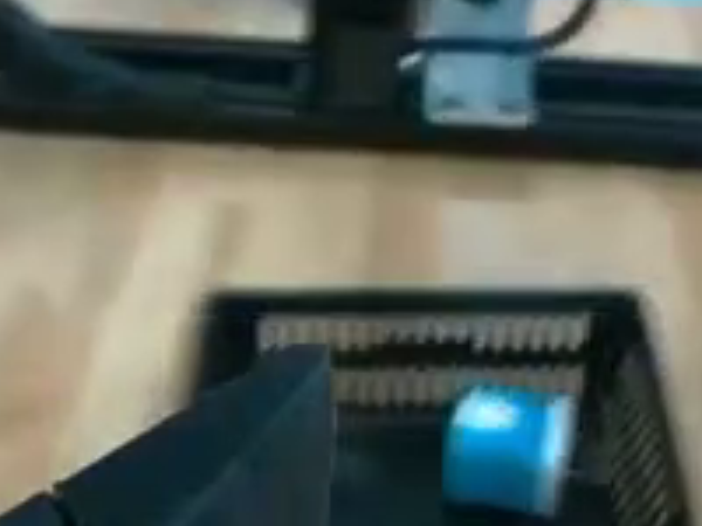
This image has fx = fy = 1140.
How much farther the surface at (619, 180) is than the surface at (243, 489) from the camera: 46.1cm.
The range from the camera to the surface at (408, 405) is 42.9cm.
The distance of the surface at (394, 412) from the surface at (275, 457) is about 34.2cm.
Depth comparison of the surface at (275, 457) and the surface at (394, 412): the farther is the surface at (394, 412).
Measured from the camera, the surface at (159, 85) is 57.3cm away.
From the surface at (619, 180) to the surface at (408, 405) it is 18.4cm.
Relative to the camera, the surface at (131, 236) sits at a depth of 52.0cm.
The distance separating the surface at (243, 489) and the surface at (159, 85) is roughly 50.6cm.
